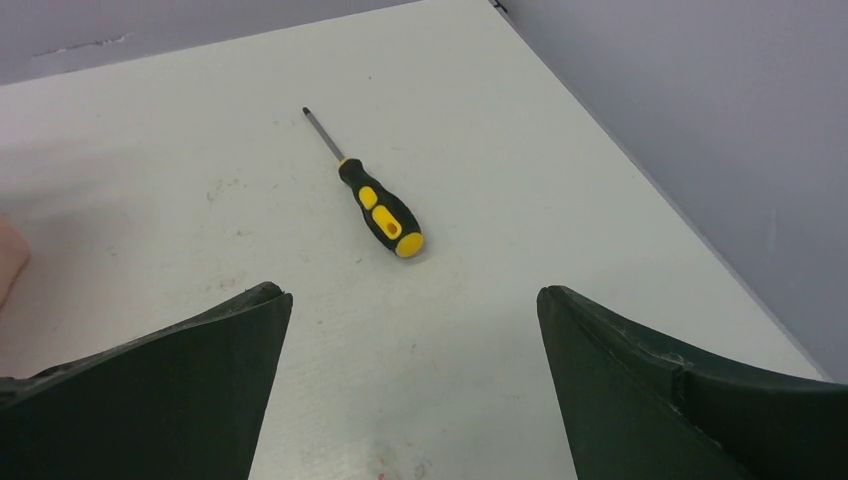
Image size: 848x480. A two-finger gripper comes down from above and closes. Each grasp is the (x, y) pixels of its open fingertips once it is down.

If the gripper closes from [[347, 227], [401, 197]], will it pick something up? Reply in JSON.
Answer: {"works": true}

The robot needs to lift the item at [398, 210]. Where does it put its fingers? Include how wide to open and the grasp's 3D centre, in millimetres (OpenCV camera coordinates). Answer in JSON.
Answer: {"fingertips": [[336, 233], [411, 192]], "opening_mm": 66, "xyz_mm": [-34, -20, 326]}

